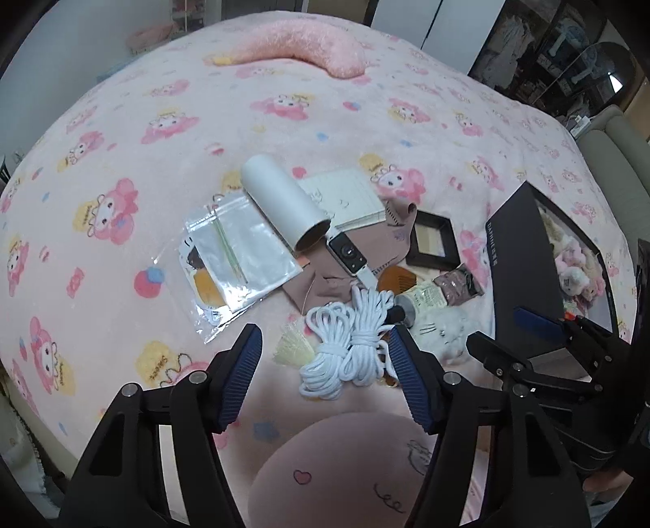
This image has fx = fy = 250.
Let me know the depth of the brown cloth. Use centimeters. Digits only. 22.0
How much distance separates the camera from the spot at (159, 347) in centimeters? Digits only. 17.2
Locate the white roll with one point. (284, 201)
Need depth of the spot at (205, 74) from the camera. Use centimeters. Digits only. 36.1
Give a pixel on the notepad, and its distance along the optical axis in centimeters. (345, 195), 27.5 cm
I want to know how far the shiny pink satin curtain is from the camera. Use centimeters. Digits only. Not in view
